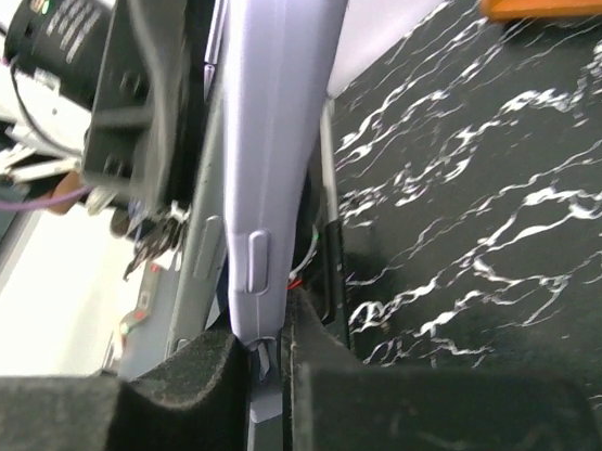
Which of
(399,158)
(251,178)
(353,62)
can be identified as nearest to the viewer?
(251,178)

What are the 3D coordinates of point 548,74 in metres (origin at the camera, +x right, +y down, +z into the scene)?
(0.206, -0.126, 0.397)

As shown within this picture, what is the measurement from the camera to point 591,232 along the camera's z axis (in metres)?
0.299

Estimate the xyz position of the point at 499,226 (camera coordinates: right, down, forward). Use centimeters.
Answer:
(14.9, 0.1, 35.5)

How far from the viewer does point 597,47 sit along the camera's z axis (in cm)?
37.2

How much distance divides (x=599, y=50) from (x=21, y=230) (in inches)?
101.41

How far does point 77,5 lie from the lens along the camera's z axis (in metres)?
0.239

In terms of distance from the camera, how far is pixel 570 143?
1.134 ft

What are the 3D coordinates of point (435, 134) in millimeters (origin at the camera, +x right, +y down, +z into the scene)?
(132, -89, 467)

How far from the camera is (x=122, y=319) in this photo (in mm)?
814

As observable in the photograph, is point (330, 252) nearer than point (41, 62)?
No

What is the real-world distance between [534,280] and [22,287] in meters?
2.315

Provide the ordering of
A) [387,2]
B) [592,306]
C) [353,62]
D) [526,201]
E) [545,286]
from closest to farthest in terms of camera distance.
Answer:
[592,306], [545,286], [526,201], [387,2], [353,62]

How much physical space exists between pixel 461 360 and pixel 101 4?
12.12 inches

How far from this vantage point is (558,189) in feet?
1.095

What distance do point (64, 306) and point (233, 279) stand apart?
2.057m

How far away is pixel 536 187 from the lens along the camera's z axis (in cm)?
34.8

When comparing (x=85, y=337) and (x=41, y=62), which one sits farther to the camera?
(x=85, y=337)

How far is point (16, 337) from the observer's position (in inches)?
76.79

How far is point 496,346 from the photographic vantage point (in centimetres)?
30.8

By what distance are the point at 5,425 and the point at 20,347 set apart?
2.248 m

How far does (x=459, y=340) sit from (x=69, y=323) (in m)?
1.782

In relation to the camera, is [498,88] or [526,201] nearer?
[526,201]
